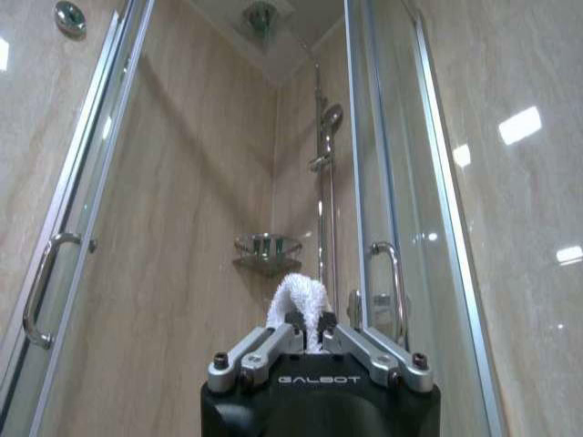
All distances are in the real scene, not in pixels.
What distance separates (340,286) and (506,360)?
1.834 ft

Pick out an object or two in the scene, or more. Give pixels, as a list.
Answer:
- towel (301, 301)

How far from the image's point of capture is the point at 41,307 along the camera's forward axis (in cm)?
51.3

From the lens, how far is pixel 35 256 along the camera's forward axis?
85.7 centimetres

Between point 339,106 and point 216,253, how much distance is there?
2.517 feet

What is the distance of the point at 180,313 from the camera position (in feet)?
3.711

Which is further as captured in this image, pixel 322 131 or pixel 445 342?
pixel 322 131

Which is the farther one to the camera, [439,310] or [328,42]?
[328,42]

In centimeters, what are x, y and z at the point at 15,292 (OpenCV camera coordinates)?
(-76.9, 14.3, 81.9)

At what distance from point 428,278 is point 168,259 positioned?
3.053 ft

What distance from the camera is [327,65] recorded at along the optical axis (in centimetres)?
157.3

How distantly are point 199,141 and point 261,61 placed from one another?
24.98 inches

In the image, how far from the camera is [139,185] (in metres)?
1.134

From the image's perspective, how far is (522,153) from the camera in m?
0.815

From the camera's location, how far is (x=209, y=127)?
1.440 meters

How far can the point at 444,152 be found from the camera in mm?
937

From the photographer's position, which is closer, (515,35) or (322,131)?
(515,35)

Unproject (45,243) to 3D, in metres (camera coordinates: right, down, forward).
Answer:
(-0.729, 0.043, 0.867)
